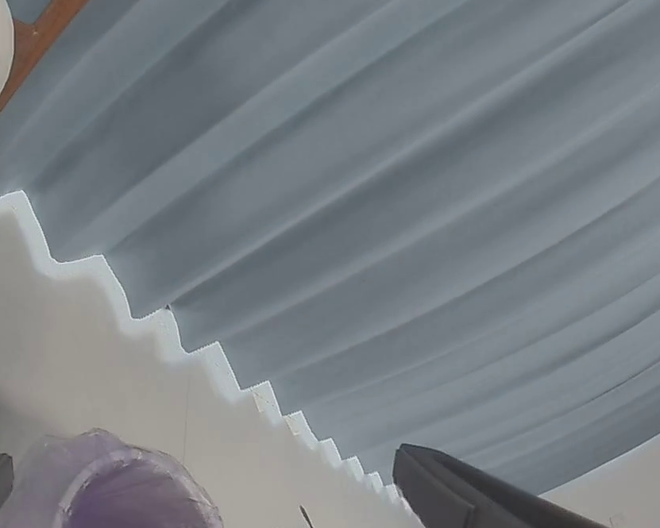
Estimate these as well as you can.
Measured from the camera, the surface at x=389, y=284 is 35.7 in away.
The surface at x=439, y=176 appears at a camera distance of 29.0 in.
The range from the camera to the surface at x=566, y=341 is 46.4 in.
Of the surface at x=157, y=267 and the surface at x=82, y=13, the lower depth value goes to the surface at x=82, y=13.
